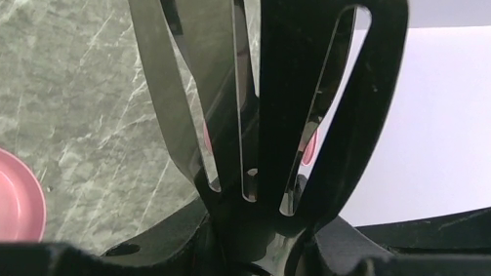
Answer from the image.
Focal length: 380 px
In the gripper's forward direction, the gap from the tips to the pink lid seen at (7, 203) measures 6.8 cm.
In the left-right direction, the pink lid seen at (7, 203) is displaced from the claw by 21.8 cm left.
